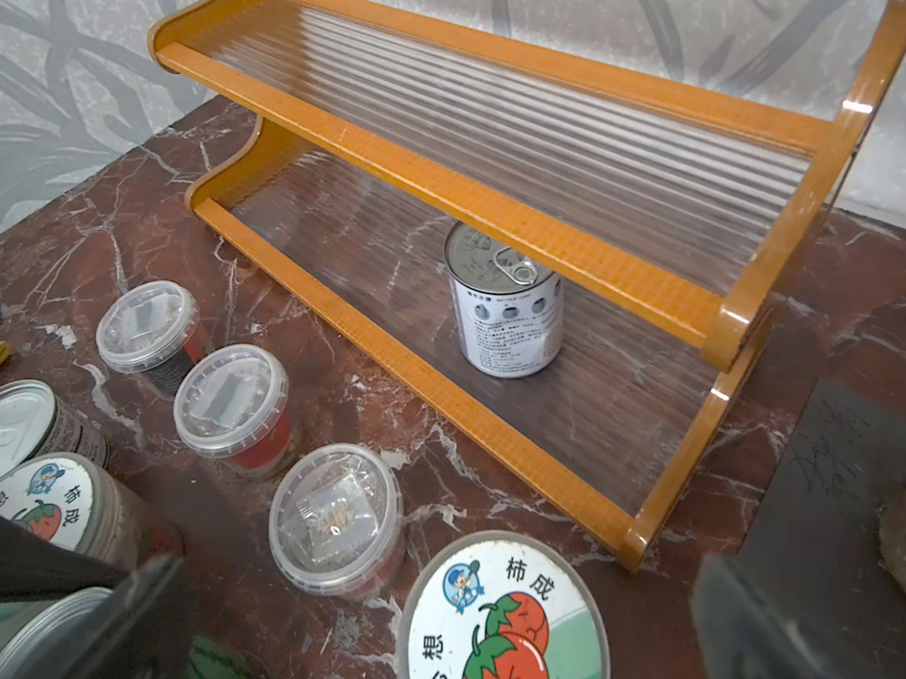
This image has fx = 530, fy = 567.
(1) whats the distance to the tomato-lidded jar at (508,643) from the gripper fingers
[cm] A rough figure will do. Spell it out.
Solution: fifteen centimetres
